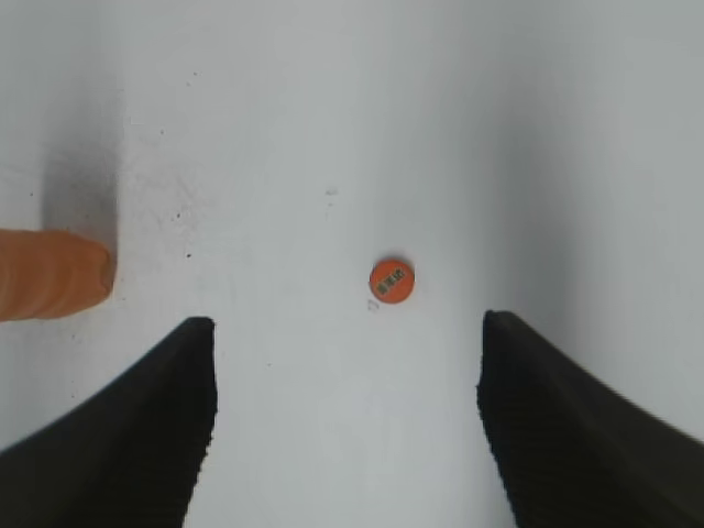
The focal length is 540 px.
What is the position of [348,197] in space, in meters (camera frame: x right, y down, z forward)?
(-0.004, -0.031, 0.363)

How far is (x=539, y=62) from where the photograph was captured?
0.347 meters

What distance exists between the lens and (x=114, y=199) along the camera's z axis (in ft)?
1.272

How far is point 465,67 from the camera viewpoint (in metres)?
0.354

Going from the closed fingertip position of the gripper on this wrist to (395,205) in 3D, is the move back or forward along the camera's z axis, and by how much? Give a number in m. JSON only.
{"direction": "forward", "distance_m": 0.238}

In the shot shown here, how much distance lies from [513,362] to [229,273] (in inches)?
11.78

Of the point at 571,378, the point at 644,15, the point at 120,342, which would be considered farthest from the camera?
the point at 120,342

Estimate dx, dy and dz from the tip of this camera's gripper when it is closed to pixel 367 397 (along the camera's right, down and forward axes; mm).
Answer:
(10, 76, 237)

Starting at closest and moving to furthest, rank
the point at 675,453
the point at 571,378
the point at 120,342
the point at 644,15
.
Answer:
the point at 675,453 < the point at 571,378 < the point at 644,15 < the point at 120,342

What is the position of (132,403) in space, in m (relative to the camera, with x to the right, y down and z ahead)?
(-0.034, 0.024, 0.083)

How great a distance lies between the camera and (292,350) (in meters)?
0.366

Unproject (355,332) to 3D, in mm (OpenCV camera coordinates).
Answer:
(1, 59, 360)

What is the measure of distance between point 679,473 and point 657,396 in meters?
0.312

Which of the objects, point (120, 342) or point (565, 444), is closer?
point (565, 444)

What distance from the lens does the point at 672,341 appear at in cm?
33.1

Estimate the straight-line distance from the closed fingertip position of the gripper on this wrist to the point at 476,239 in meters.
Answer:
0.245

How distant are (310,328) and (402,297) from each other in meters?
0.067

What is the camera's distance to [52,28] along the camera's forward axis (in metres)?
0.399

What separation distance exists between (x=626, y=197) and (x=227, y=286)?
266mm

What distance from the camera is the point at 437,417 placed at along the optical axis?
1.153 ft

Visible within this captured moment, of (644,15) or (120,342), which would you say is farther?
(120,342)

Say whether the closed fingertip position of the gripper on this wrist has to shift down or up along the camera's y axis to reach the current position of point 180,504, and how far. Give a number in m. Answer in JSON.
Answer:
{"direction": "down", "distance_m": 0.022}

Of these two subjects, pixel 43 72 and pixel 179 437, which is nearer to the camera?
pixel 179 437

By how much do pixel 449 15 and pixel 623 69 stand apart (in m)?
0.114

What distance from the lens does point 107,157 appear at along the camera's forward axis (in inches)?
15.32

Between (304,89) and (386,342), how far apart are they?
180 mm

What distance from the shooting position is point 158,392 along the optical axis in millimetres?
88
